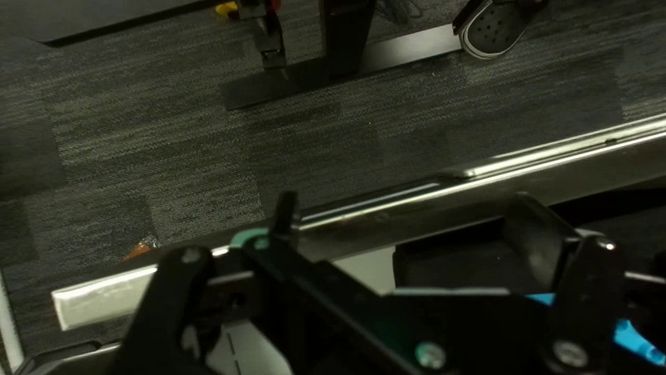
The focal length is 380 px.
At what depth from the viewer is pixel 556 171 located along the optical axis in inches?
6.06

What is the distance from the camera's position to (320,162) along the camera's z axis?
106.6cm

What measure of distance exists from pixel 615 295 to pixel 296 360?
0.254ft

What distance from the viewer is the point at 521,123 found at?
106.2cm

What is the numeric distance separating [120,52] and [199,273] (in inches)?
47.16

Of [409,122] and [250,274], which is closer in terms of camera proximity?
[250,274]

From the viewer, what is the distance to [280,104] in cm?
106.9

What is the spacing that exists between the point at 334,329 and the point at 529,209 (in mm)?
99

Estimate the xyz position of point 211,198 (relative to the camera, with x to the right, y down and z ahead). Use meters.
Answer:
(-0.343, 0.027, 1.069)

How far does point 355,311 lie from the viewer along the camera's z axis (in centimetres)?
8.0

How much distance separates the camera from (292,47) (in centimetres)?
106.8

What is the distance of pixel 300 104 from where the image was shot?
106.8cm

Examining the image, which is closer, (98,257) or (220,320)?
(220,320)

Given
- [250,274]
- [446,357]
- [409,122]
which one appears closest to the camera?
[446,357]

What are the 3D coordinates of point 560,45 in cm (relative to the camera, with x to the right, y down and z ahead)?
(63.1, -40.0, 106.5)

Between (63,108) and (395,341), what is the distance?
4.240 feet

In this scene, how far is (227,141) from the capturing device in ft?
3.513

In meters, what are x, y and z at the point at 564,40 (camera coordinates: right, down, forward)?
(0.642, -0.413, 1.065)

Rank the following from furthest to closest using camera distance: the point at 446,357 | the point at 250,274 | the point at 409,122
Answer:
the point at 409,122, the point at 250,274, the point at 446,357

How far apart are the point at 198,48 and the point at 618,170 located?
1.111 m

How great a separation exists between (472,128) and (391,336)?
3.535 feet

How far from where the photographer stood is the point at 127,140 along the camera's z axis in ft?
3.521
